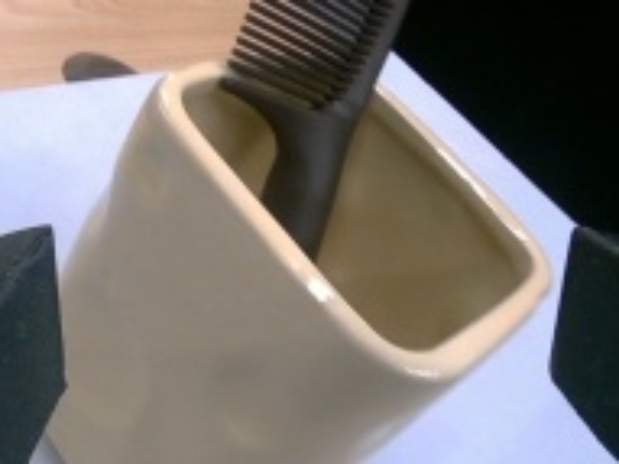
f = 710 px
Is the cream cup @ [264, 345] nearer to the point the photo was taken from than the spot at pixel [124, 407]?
Yes.
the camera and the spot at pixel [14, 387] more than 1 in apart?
Yes.
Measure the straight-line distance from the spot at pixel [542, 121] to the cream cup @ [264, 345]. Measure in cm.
Estimated: 116.2 cm.
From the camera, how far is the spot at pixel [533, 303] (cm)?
16.1 cm.
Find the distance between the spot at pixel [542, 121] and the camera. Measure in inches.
47.6 in.
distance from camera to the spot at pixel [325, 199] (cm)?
It's about 18.0 cm away.
